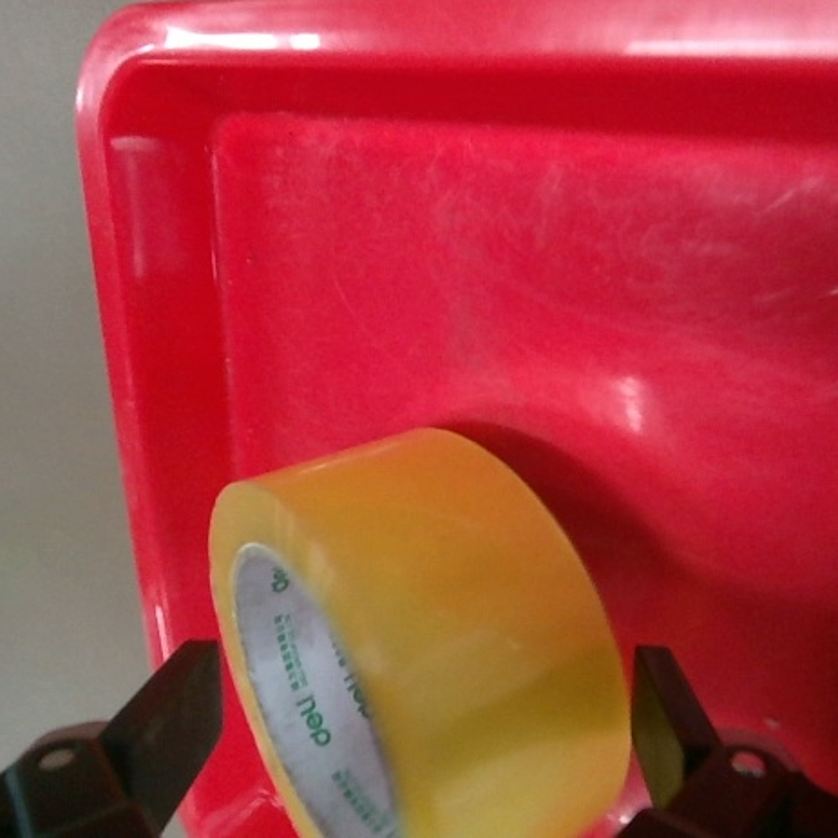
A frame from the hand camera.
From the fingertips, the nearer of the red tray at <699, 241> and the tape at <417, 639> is the tape.
